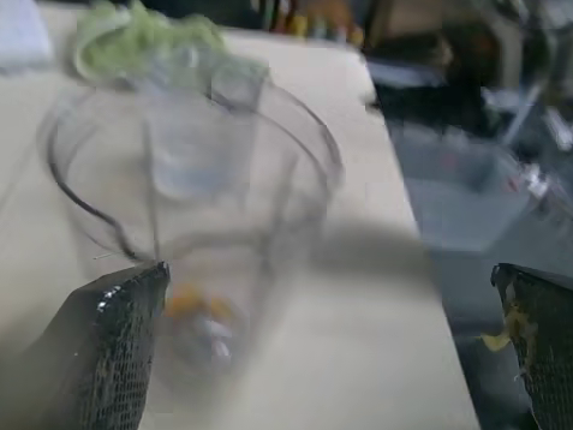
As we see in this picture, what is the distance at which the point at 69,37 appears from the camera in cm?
59.7

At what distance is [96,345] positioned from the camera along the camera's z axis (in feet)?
0.208

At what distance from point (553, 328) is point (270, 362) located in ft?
0.887

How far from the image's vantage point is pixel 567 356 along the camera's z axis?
0.241ft

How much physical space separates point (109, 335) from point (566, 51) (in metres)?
0.372

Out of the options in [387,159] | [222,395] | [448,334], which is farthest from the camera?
[387,159]

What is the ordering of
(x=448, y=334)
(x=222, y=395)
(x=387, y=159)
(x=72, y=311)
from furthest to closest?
(x=387, y=159), (x=448, y=334), (x=222, y=395), (x=72, y=311)

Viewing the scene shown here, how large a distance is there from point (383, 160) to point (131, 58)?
1.059 feet

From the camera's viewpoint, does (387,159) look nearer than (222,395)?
No

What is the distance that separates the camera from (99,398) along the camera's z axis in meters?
0.063

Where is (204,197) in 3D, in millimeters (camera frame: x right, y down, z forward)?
(-76, -16, 441)

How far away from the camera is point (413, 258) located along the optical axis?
0.428 metres

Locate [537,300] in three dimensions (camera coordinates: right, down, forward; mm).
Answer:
(46, 16, 84)

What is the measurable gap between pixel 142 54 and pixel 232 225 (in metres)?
0.286

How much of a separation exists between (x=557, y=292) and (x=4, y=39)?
622 mm

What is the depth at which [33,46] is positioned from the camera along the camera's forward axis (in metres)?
0.540

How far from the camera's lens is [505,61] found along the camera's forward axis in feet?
1.090

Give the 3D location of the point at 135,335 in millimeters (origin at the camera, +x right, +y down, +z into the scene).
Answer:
(-26, 21, 79)

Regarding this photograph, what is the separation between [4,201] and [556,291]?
42.6 cm

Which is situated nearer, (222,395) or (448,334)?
(222,395)

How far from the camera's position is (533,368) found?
8.3cm

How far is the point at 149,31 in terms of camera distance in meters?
0.609
